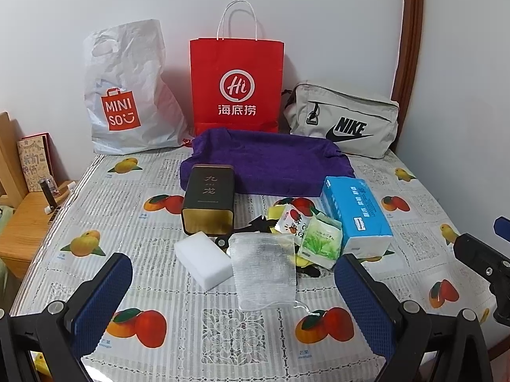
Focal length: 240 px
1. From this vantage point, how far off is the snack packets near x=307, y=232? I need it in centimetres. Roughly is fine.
32
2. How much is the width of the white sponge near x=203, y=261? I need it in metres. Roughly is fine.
0.06
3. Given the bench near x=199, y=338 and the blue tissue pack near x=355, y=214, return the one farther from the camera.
blue tissue pack
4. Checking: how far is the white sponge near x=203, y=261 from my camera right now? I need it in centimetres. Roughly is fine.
31
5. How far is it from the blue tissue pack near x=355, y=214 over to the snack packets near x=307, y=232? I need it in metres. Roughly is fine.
0.10
